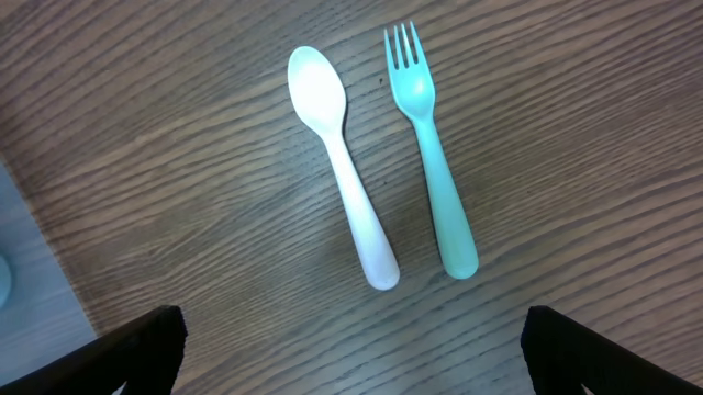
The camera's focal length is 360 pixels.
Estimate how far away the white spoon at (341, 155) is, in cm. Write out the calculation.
Physical span ≈ 16.0 cm
Opposite edges: (298, 47), (394, 286)
Apparent span = √((394 − 298)² + (286 − 47)²) = 258 px
Depth = focal length × physical span ÷ apparent span = 360 × 16.0 ÷ 258 = 22.3 cm
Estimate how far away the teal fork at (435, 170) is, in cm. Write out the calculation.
Physical span ≈ 16.3 cm
Opposite edges: (395, 26), (465, 278)
Apparent span = √((465 − 395)² + (278 − 26)²) = 262 px
Depth = focal length × physical span ÷ apparent span = 360 × 16.3 ÷ 262 = 22.4 cm
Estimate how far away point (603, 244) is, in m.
0.223
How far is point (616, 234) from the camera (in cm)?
22.2
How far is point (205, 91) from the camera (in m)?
0.233
